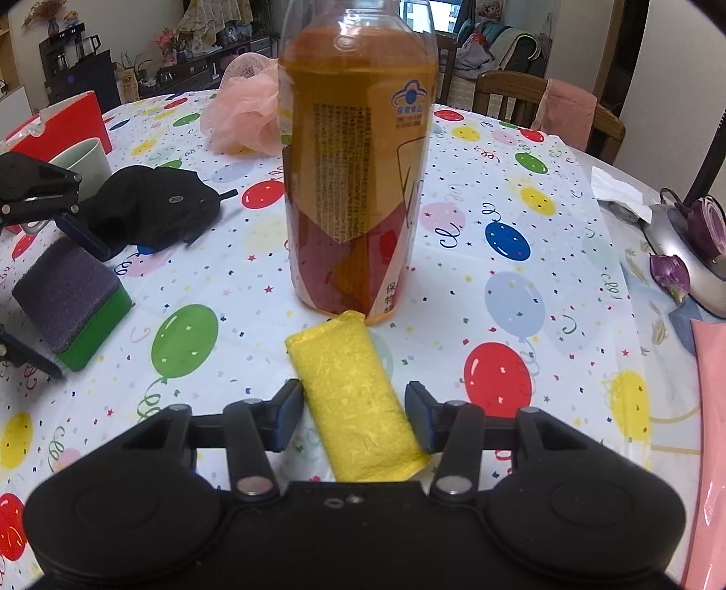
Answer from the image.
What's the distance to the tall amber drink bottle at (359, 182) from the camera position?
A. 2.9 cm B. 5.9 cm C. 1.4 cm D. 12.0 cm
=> D
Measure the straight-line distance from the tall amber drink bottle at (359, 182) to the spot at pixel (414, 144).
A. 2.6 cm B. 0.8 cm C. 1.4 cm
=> A
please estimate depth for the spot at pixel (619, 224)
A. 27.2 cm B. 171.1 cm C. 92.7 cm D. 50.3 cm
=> A
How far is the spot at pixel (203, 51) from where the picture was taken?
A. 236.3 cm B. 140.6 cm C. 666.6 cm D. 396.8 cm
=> A
